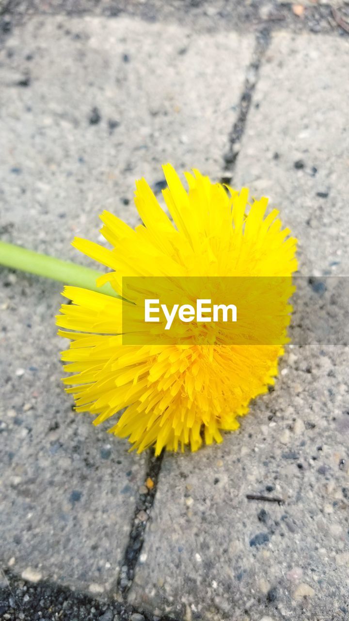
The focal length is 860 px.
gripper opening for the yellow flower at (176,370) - 0.042 meters
